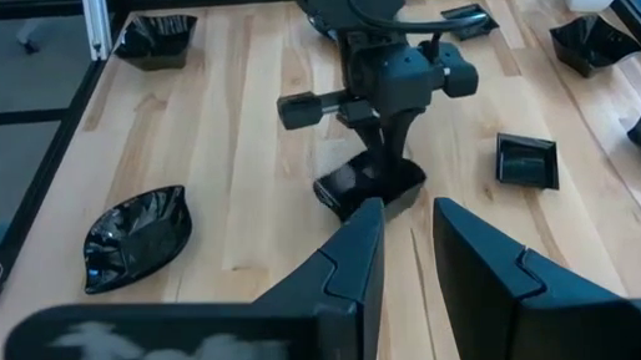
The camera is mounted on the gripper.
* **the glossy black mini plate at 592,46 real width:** 81 millimetres
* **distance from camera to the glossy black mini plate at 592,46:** 523 millimetres
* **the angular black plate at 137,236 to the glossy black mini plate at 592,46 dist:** 556 millimetres
